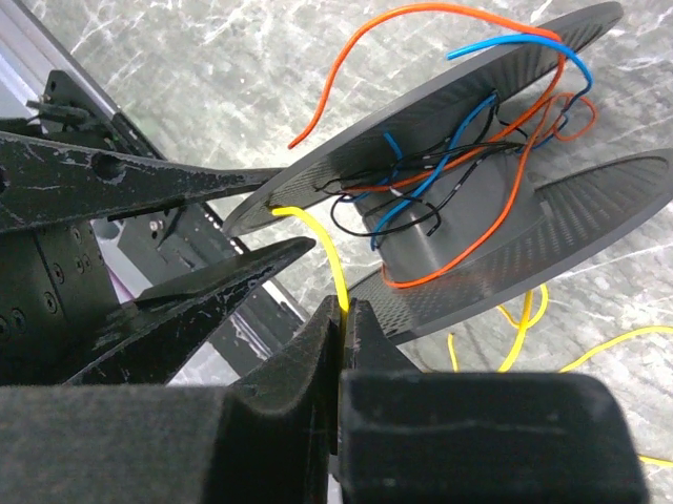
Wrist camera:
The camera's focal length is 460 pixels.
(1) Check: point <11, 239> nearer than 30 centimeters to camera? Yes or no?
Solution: Yes
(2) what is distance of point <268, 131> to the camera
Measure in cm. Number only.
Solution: 38.3
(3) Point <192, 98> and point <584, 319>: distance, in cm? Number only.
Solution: 36.6
